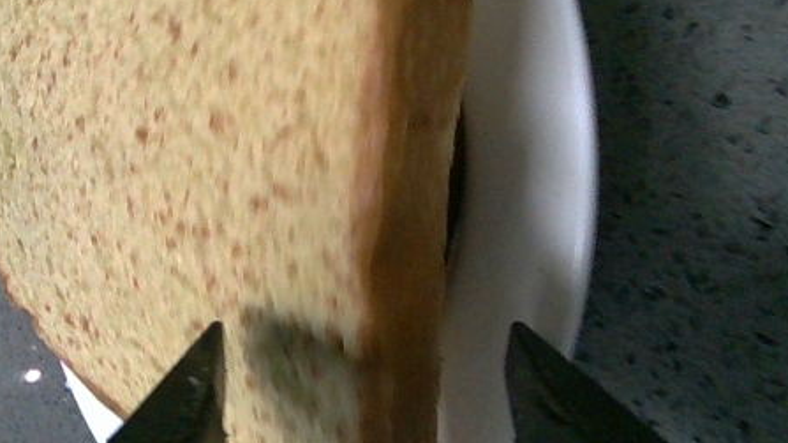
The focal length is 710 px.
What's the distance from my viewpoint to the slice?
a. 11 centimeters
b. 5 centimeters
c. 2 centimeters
a.

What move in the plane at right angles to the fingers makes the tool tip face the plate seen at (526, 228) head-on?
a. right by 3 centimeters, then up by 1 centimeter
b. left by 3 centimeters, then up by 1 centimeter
a.

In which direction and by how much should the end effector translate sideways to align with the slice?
Left by 2 centimeters.

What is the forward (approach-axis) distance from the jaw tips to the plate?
1 centimeter.

